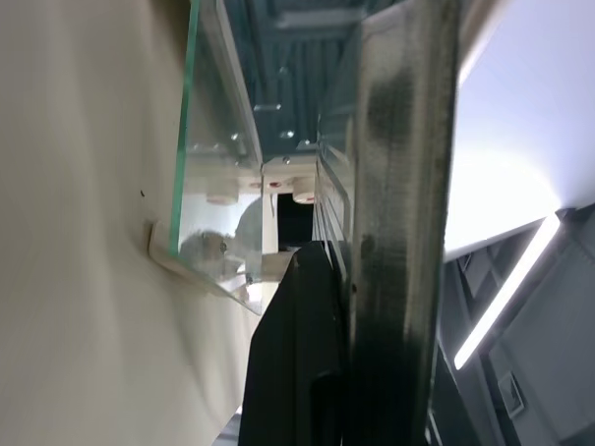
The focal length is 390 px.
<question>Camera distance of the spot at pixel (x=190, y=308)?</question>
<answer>~22.0 centimeters.</answer>
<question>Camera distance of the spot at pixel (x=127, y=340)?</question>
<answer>~15.3 centimeters.</answer>
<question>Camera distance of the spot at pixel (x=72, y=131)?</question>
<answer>~12.6 centimeters.</answer>
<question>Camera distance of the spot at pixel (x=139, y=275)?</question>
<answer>~16.3 centimeters.</answer>
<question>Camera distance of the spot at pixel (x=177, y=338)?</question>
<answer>~19.9 centimeters.</answer>
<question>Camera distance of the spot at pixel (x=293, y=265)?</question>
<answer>~7.8 centimeters.</answer>
